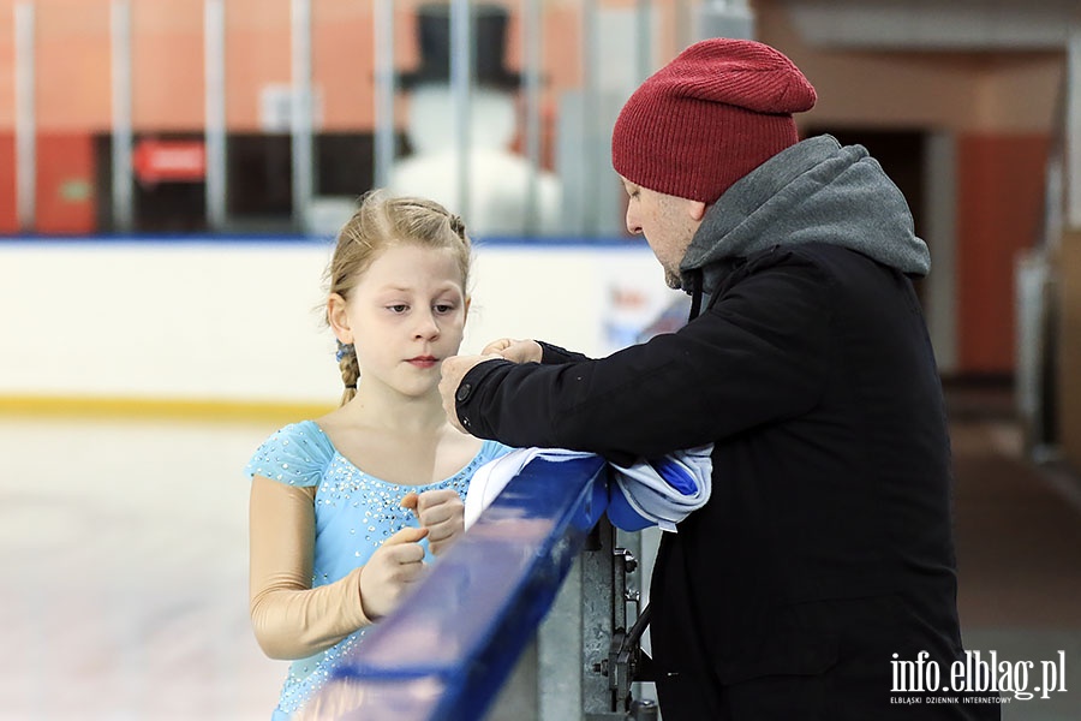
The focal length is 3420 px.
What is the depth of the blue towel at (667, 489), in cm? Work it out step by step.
Opposite edges: (609, 489), (712, 489)
Actual size ~ 8.5 cm
Apparent size = 712 - 609 = 103 px
Depth = focal length * actual size / apparent size = 3420 * 8.5 / 103 = 282.2 cm
